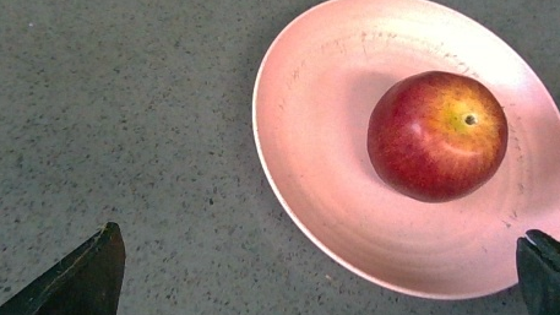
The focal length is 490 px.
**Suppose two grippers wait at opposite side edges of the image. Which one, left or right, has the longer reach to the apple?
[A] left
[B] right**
A

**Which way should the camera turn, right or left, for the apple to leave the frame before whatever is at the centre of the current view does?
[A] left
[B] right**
A

